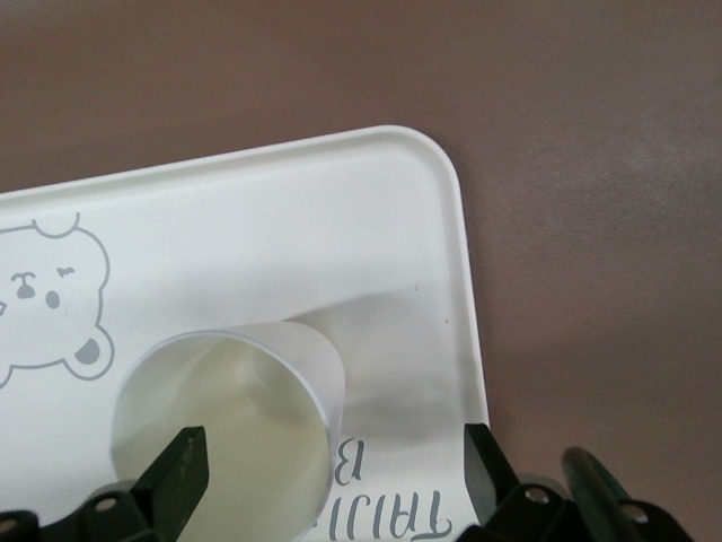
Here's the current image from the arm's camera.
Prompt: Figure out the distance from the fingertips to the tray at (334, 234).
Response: approx 0.09 metres

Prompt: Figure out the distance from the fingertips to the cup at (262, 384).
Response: approx 0.07 metres

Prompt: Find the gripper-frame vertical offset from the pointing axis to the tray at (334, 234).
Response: up 0.07 metres

